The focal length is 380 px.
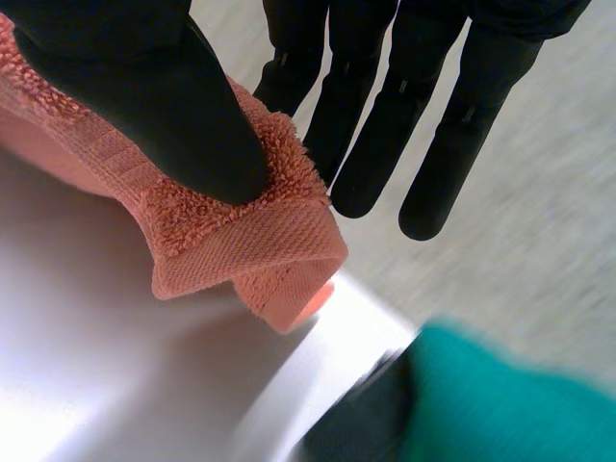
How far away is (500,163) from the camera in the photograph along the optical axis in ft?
1.77

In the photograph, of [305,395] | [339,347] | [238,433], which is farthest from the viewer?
[339,347]

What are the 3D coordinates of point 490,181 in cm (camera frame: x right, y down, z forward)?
(26.9, -6.7, 54.7)

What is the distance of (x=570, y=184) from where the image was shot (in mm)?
518

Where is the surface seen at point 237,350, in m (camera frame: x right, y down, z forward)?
(-0.056, 0.102, 0.315)

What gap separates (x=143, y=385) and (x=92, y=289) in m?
0.09

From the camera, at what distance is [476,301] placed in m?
0.58

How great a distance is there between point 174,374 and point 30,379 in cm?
8.4

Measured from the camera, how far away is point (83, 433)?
194 mm

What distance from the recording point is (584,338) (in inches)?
21.31

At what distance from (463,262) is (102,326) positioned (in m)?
0.50

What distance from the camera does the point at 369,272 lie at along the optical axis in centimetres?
62.1

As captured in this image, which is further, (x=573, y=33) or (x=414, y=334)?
(x=414, y=334)

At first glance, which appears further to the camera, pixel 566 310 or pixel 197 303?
pixel 566 310

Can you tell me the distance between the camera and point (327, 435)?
0.680 ft

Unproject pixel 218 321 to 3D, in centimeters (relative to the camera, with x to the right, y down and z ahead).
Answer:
(-7.5, 8.2, 32.9)

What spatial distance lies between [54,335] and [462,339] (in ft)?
0.89

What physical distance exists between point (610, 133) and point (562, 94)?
0.08m

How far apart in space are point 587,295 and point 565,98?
275 mm

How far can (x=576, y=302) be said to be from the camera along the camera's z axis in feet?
1.76

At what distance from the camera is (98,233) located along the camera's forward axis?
1.069ft

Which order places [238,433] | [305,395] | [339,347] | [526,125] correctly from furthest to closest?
[526,125] → [339,347] → [305,395] → [238,433]

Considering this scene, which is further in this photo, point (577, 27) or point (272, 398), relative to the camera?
point (577, 27)
